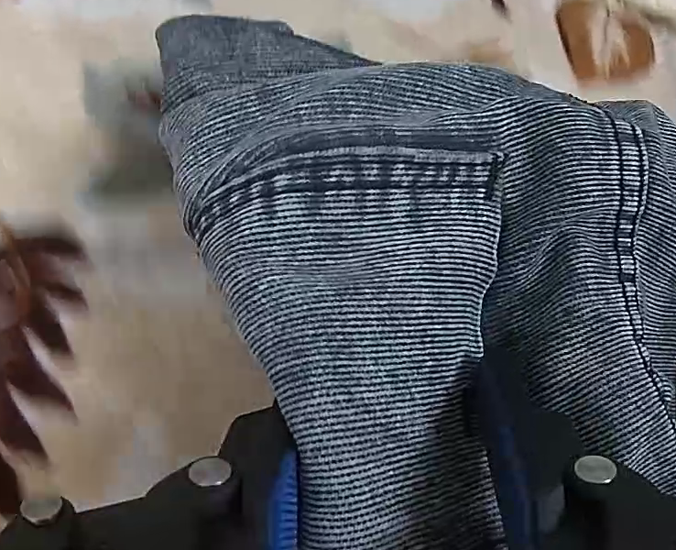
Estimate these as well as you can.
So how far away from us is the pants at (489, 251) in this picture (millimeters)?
~127 mm
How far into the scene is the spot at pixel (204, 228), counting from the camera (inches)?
~4.8 in
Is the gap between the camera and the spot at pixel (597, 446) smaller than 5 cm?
Nope
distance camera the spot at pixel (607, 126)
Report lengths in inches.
~5.4 in
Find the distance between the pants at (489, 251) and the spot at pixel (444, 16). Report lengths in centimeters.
~28.5 cm
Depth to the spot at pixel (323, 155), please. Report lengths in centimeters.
~12.2 cm
